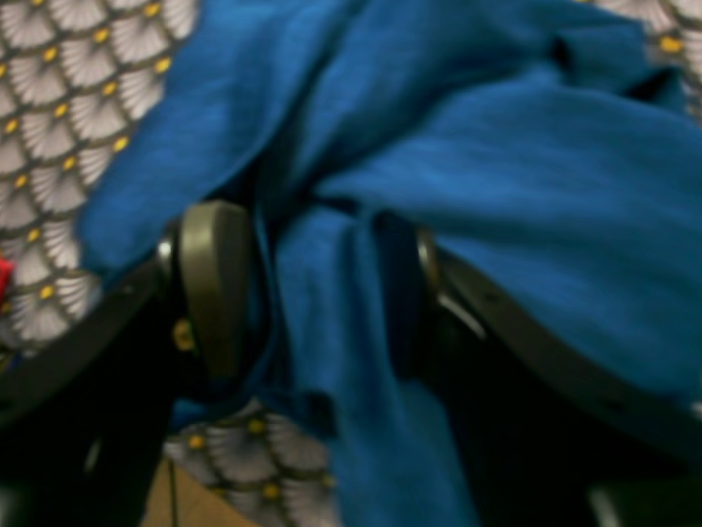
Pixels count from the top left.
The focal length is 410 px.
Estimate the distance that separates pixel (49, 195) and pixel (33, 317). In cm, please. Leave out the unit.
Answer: 6.0
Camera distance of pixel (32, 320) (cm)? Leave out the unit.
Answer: 18.1
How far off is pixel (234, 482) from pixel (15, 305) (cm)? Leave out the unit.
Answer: 13.6
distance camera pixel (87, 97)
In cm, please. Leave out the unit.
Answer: 17.5
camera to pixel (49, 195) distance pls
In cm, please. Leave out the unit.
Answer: 17.8
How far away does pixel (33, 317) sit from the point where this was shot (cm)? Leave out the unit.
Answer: 18.1
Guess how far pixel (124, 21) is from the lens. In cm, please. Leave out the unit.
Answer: 17.3
